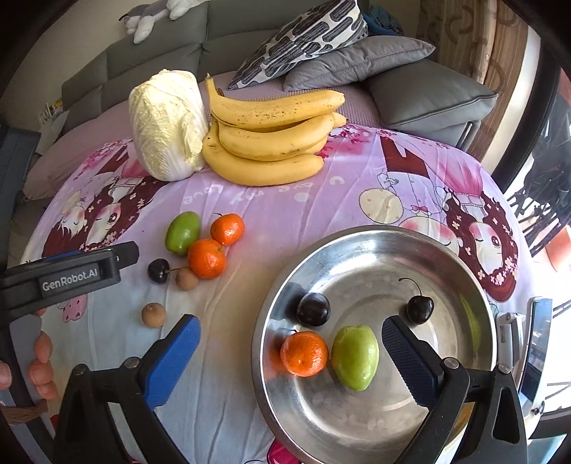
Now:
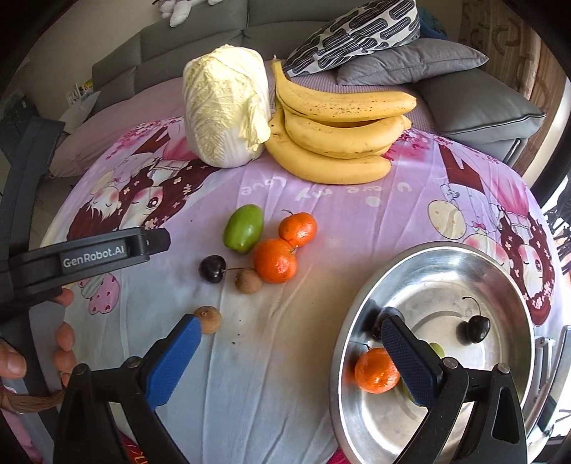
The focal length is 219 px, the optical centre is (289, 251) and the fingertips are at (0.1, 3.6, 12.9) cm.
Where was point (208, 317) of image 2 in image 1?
[153, 311]
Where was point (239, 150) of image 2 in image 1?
[181, 164]
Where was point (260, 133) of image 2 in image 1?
[192, 147]
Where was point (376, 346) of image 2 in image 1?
[302, 330]
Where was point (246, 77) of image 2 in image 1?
[178, 99]
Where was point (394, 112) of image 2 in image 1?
[321, 110]
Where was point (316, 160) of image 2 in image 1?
[248, 165]
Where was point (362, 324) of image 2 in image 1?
[285, 311]
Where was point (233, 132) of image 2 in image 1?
[172, 149]
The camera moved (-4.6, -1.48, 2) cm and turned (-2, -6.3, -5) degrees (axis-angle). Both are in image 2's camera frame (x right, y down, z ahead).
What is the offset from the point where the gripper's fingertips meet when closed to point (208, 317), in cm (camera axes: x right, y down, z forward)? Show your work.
Same point in image 1: (153, 311)
Lens distortion: too large to triangulate
Depth ≈ 17.1 cm
Right of the camera ≈ -6.8 cm
Down from the camera ≈ 5.5 cm
From the fingertips = (right, down, depth) - fingertips = (-6.8, 5.5, 17.1) - (0.1, 3.6, 12.9) = (-6.9, 1.9, 4.2) cm
Between the fingers? no
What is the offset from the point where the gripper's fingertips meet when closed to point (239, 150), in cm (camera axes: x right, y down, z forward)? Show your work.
Same point in image 1: (181, 164)
Lens distortion: too large to triangulate
Depth ≈ 24.3 cm
Right of the camera ≈ -6.1 cm
Down from the camera ≈ -12.4 cm
From the fingertips = (right, down, depth) - fingertips = (-6.1, -12.4, 24.3) - (0.1, 3.6, 12.9) = (-6.2, -16.0, 11.4) cm
Between the fingers? no
